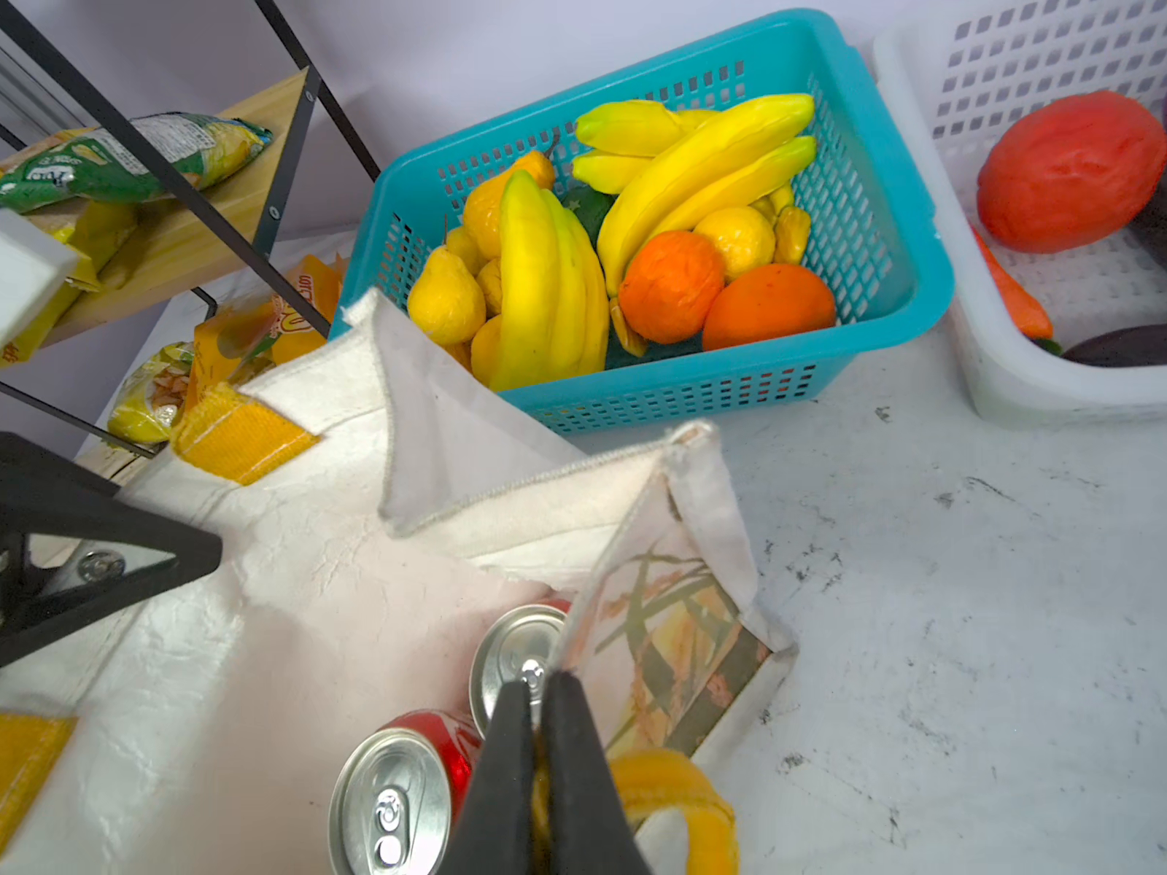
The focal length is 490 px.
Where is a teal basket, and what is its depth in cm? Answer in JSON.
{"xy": [877, 253], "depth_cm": 25.3}
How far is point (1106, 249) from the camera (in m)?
0.293
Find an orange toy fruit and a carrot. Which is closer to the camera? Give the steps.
Orange toy fruit: pixel (672, 284), depth ≈ 30.8 cm
Carrot: pixel (1033, 317), depth ≈ 25.8 cm
Compare the depths: 25.8 < 30.8
Closer: carrot
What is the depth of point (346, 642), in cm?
23.8
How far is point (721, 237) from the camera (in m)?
0.332
